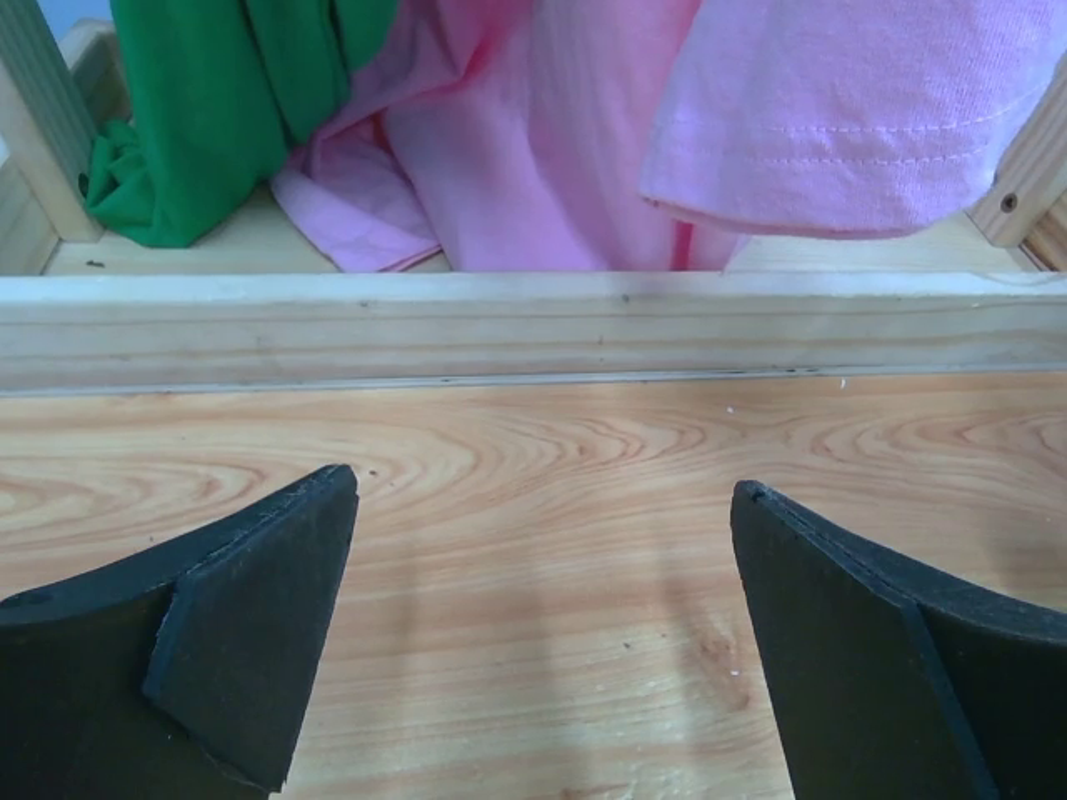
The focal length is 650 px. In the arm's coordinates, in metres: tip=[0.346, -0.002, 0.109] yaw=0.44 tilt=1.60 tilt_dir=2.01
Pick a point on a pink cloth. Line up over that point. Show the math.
Pink cloth: at (527, 134)
Going straight down, the gripper lands at: (520, 648)
Offset right in the image ~ -0.009 m
Offset up in the image ~ 0.249 m
Image right, in the arm's axes = (cos(yaw), sin(yaw)) = (cos(0.44), sin(0.44)) = (0.905, 0.426)
Image up, in the arm's axes = (-sin(yaw), cos(yaw)) = (-0.426, 0.905)
Move = offset right * image right + offset up * image up = -0.009 * (0.905, 0.426) + 0.249 * (-0.426, 0.905) = (-0.114, 0.222) m
New position = tip + move = (0.346, -0.002) + (-0.114, 0.222) = (0.232, 0.220) m
Length of the move = sqrt((-0.114)**2 + 0.222**2) = 0.250 m
Already lined up (within 0.02 m)? 0.250 >= 0.02, so no
